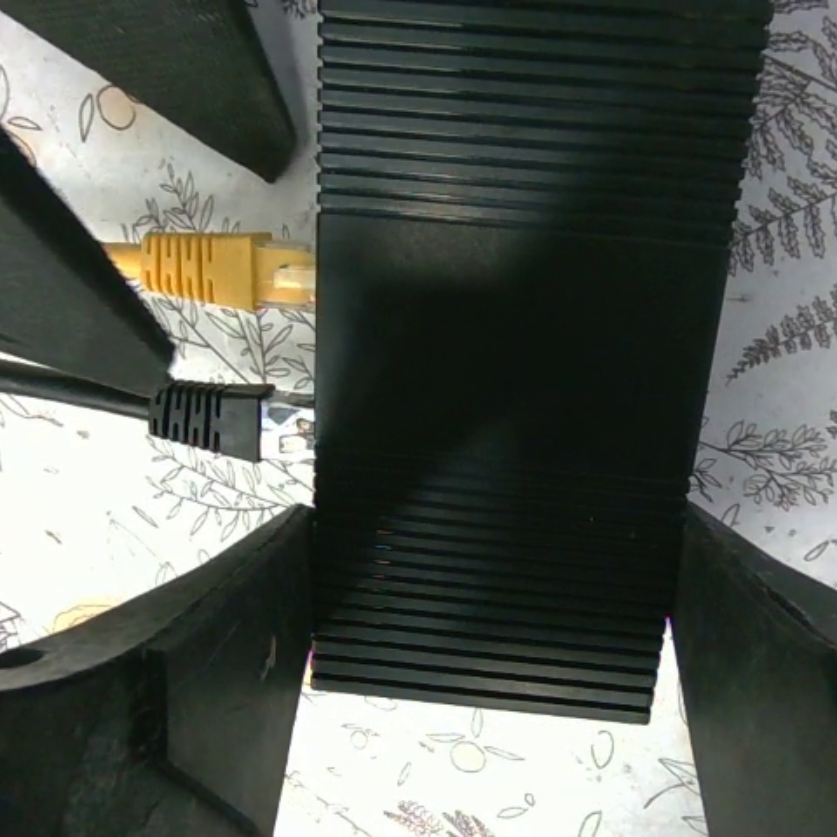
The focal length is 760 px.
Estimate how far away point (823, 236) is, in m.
0.136
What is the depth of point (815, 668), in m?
0.078
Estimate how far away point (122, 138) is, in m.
0.156
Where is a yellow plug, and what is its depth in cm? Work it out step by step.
Location: (224, 269)
Edge pixels: (208, 301), (209, 233)
Apparent size = sqrt((209 - 208)^2 + (301 - 233)^2) = 68 px
True size: about 1.2 cm
Distance from the camera = focal length * true size / apparent size = 760 * 1.2 / 68 = 13.4 cm
